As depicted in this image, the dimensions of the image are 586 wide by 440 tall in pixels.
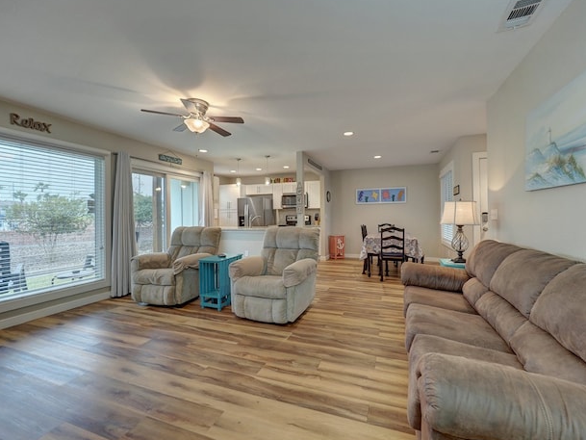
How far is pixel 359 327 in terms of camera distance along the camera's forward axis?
2732 mm

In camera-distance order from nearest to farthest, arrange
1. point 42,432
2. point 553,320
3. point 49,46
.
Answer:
point 553,320, point 42,432, point 49,46

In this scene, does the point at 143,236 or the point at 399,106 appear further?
the point at 143,236

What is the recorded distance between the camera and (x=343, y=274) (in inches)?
203

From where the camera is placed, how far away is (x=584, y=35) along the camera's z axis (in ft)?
4.77

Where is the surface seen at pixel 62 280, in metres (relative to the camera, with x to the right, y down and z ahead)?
(-3.10, 0.81, 3.48)

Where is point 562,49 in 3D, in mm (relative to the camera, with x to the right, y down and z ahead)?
(1823, -1152, 1645)

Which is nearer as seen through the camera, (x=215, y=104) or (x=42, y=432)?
(x=42, y=432)

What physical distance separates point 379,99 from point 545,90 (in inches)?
56.3

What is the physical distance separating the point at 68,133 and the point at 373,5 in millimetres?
4044

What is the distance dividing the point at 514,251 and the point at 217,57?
2838 millimetres

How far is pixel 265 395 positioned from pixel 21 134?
3.93 meters

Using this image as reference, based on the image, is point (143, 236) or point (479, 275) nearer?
point (479, 275)

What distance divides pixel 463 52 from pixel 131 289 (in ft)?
15.7

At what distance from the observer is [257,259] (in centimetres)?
330

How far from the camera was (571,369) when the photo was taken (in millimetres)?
1015

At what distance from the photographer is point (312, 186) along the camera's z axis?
6.90 m

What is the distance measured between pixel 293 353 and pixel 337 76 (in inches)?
102

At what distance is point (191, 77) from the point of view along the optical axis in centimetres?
242

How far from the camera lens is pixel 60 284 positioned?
3.45 metres

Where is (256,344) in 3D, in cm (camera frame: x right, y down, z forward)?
(-34, 117, 242)

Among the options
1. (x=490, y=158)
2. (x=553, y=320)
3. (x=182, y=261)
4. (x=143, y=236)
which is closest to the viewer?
(x=553, y=320)

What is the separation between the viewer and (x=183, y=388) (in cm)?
183
